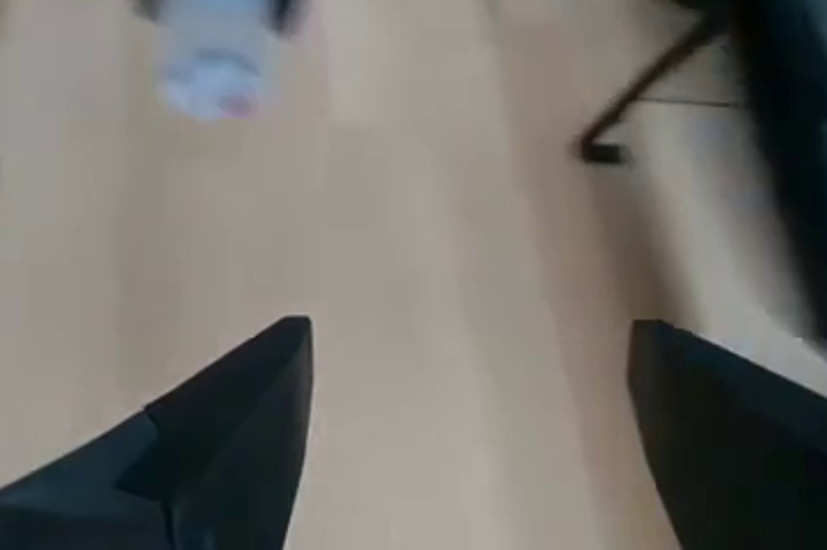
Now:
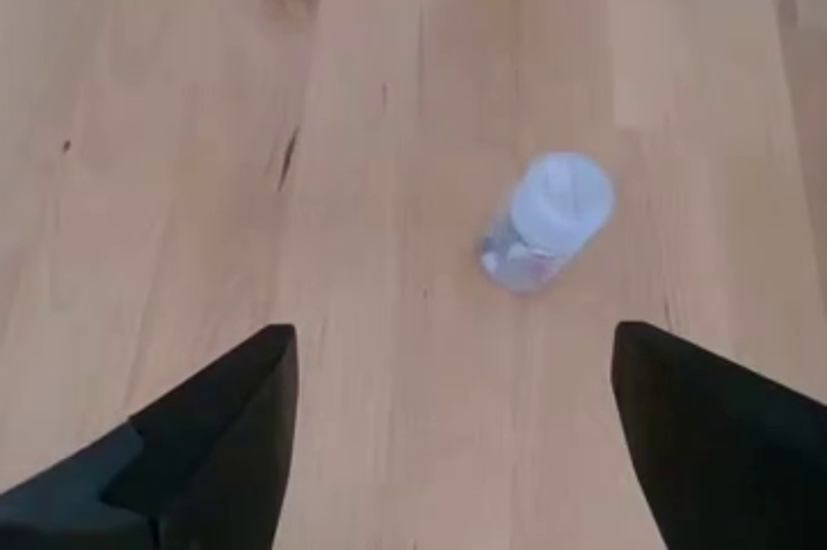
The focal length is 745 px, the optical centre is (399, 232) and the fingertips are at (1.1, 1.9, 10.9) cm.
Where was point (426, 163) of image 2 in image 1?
[147, 176]
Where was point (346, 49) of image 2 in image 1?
[45, 65]
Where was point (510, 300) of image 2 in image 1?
[248, 291]
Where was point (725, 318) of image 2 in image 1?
[456, 291]
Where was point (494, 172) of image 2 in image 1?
[218, 177]
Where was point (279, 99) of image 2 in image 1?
out of view
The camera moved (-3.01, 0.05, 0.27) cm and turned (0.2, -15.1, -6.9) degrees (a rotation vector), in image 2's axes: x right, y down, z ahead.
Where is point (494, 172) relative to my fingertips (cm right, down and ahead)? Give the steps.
In image 1: (218, 177)
Lens distortion: small
Without the rotation = (218, 177) rotated by (-0.2, 15.1, 6.9) degrees = (425, 172)
Parallax in x = 425 - 494 = -69 px
Pixels from centre = 425 - 399 = 26 px
Depth = (focal length * move right - pixels from centre * move ahead) / parallax = (745 * (-3.01) - 26 * 0.27) / (-69) = (-2242.45 - 7.02) / (-69) = -2249.47 / (-69) = 32.6 cm
Right of the camera = (x - centre x) * depth / focal length = (494 - 399) * 32.6 / 745 = 4.2 cm
Down from the camera = (y - centre y) * depth / focal length = (172 - 232) * 32.6 / 745 = -2.6 cm
From the fingertips = (right, down, depth) - fingertips = (4.2, -2.6, 32.6) - (1.1, 1.9, 10.9) = (3.1, -4.5, 21.7) cm
Between the fingers? no
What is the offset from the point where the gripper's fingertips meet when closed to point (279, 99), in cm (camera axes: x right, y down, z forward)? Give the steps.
In image 1: out of view, so can't triangulate
Depth by eye ≈ 32.3 cm
Right of the camera = (x - centre x) * depth / focal length = (279 - 399) * 32.3 / 745 = -5.2 cm
Down from the camera = (y - centre y) * depth / focal length = (99 - 232) * 32.3 / 745 = -5.8 cm
From the fingertips = (right, down, depth) - fingertips = (-5.2, -5.8, 32.3) - (1.1, 1.9, 10.9) = (-6.3, -7.7, 21.4) cm
Between the fingers? no
